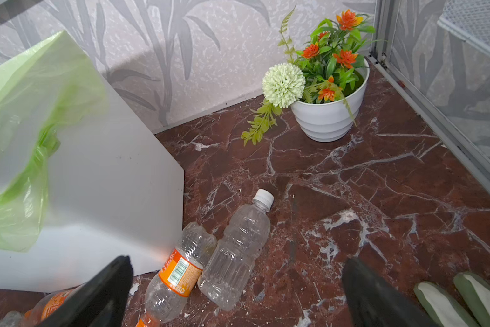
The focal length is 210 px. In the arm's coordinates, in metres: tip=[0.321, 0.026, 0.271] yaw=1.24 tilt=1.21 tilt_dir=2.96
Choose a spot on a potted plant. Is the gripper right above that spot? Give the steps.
Potted plant: pixel (319, 84)
Going straight down, the gripper lands at: (304, 316)
Gap right in the picture ~ 0.091 m
Gap up in the picture ~ 0.235 m
Picture right, in the arm's axes = (cos(yaw), sin(yaw)) = (cos(1.24), sin(1.24)) = (0.325, 0.946)
Picture up, in the arm's axes = (-sin(yaw), cos(yaw)) = (-0.946, 0.325)
Move = gap right * picture right + gap up * picture up = 0.091 * (0.325, 0.946) + 0.235 * (-0.946, 0.325) = (-0.193, 0.162) m
New position = tip + move = (0.321, 0.026) + (-0.193, 0.162) = (0.128, 0.188) m
Distance to move = sqrt((-0.193)**2 + 0.162**2) = 0.252 m
Lined up (within 0.02 m)? 0.252 >= 0.02, so no
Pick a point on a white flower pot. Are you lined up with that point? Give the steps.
White flower pot: pixel (325, 121)
Going straight down, the gripper lands at: (304, 316)
Gap right in the picture ~ 0.093 m
Gap up in the picture ~ 0.230 m
Picture right, in the arm's axes = (cos(yaw), sin(yaw)) = (cos(1.24), sin(1.24)) = (0.325, 0.946)
Picture up, in the arm's axes = (-sin(yaw), cos(yaw)) = (-0.946, 0.325)
Move = gap right * picture right + gap up * picture up = 0.093 * (0.325, 0.946) + 0.230 * (-0.946, 0.325) = (-0.187, 0.163) m
New position = tip + move = (0.321, 0.026) + (-0.187, 0.163) = (0.134, 0.189) m
Distance to move = sqrt((-0.187)**2 + 0.163**2) = 0.248 m
Lined up (within 0.02 m)? 0.248 >= 0.02, so no
